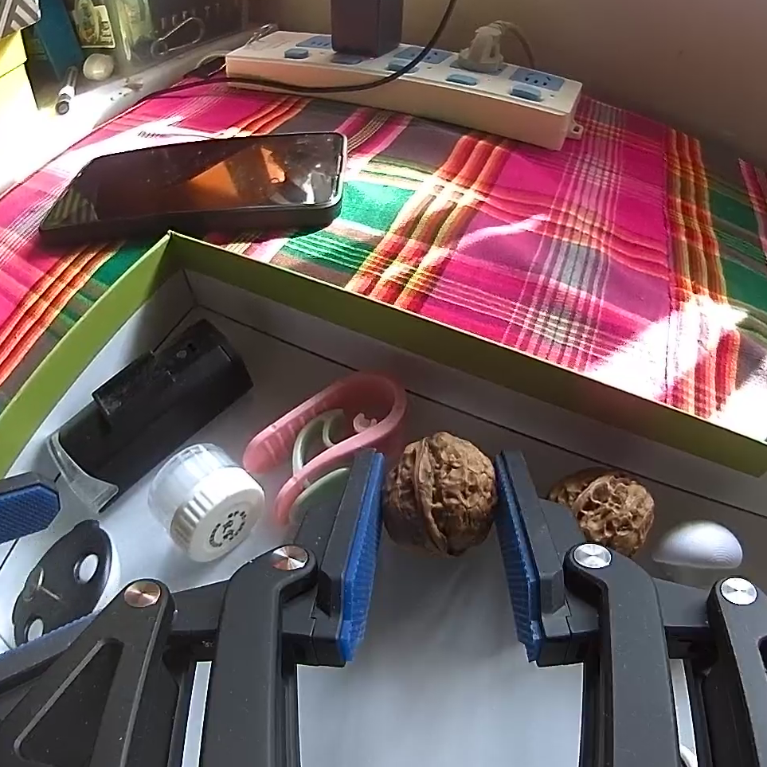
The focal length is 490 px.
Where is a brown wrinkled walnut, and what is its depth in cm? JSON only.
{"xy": [439, 504], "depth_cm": 10.2}
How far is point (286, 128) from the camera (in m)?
0.27
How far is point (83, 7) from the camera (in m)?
0.31
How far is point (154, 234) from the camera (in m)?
0.20
